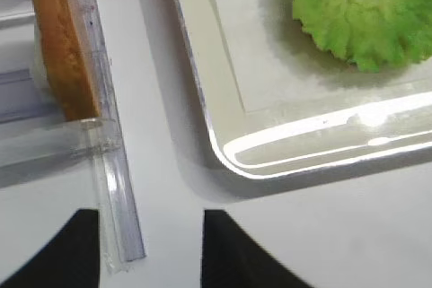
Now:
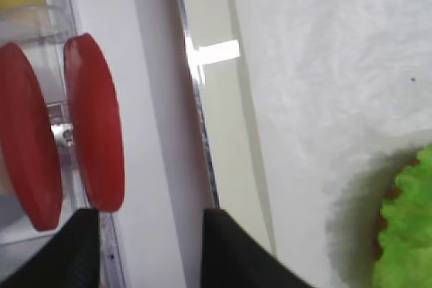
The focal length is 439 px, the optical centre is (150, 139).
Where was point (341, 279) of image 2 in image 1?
[275, 40]
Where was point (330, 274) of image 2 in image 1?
[266, 36]
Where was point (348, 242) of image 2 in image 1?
[276, 15]
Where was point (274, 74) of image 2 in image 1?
out of view
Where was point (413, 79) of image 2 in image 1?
out of view
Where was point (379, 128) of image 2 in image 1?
out of view
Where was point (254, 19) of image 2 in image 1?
out of view
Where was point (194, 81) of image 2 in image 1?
out of view
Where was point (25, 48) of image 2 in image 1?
out of view
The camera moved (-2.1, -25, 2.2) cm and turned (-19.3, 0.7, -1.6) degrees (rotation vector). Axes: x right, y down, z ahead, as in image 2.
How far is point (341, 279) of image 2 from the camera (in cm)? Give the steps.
Same point in image 1: (275, 40)
Lens distortion: small
Without the rotation = (275, 40) rotated by (19.3, -0.7, 1.6) degrees = (293, -130)
Disparity in y = -130 - 279 = -409 px
Pixels from centre = -130 - 139 = -269 px
Depth = (focal length * move down - pixels from centre * move ahead) / disparity = (439 * (-25) - (-269) * 2.2) / (-409) = (-10975 - (-591.8)) / (-409) = -10383.2 / (-409) = 25.4 cm
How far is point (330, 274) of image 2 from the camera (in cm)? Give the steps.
Same point in image 1: (266, 36)
Lens distortion: small
Without the rotation = (266, 36) rotated by (19.3, -0.7, 1.6) degrees = (283, -136)
Disparity in y = -136 - 274 = -410 px
Pixels from centre = -136 - 139 = -275 px
Depth = (focal length * move down - pixels from centre * move ahead) / disparity = (439 * (-25) - (-275) * 2.2) / (-410) = (-10975 - (-605)) / (-410) = -10370 / (-410) = 25.3 cm
